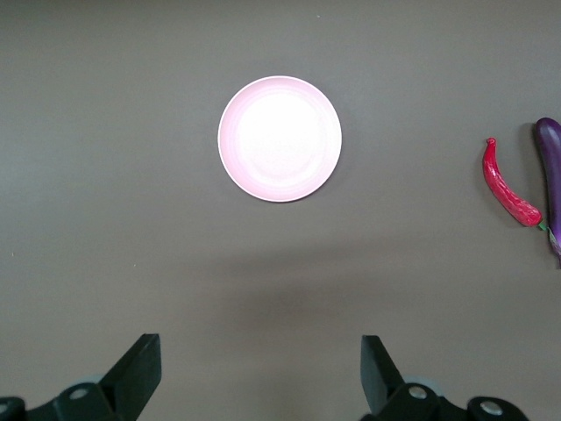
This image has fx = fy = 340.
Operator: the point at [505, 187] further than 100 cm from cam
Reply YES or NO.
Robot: NO
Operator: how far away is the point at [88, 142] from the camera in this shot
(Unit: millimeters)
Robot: I'd say 577 mm.
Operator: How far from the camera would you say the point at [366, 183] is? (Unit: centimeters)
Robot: 56.7 cm or so.
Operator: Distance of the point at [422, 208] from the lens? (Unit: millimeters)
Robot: 569 mm, roughly.
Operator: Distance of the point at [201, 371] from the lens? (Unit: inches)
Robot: Roughly 24.3 in.
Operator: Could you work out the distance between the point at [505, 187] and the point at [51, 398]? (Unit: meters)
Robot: Around 0.890 m.
